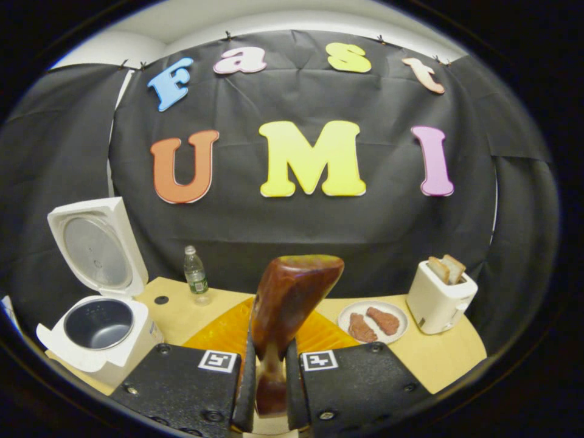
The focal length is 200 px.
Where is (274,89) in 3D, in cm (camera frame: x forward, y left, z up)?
(60.7, 5.0, 57.9)

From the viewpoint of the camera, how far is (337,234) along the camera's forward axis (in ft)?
2.16

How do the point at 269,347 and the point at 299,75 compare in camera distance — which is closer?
the point at 269,347

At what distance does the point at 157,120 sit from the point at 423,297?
121.0cm

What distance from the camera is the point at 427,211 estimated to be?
61.8 cm

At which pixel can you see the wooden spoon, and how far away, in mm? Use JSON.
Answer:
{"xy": [286, 304], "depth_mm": 71}

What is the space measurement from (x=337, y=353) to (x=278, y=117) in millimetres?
742

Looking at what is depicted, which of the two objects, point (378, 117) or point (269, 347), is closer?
point (269, 347)

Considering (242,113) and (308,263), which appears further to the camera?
(242,113)

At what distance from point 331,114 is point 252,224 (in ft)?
1.78

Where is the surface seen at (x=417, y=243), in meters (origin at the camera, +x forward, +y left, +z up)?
(0.640, -0.491, -0.100)

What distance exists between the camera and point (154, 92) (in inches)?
22.81

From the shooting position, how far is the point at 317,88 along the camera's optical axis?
0.60 metres

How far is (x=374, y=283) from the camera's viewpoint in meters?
0.67

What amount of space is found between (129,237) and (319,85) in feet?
2.73

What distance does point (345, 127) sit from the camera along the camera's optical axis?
24.46 inches

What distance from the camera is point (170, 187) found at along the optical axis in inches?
25.16

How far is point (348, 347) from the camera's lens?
6.9 centimetres
